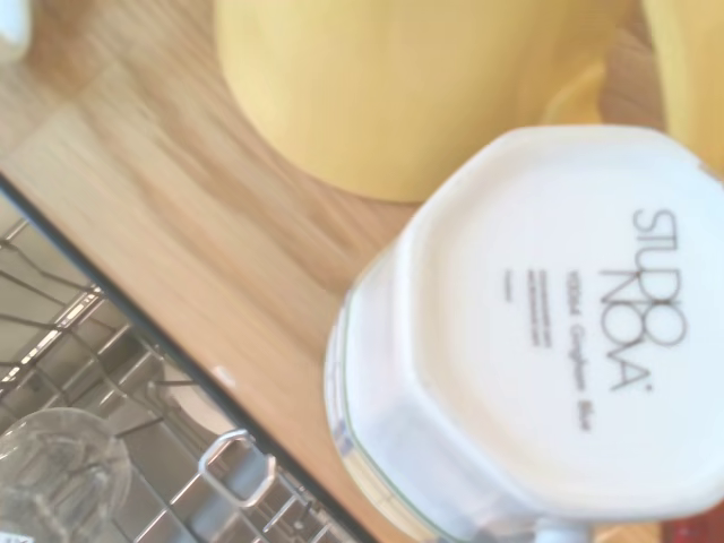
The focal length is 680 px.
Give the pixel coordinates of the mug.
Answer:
(543, 339)

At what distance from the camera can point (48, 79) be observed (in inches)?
7.39

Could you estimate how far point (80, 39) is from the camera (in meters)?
0.189

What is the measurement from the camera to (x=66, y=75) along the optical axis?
0.188 meters

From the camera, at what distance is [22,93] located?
0.615 ft
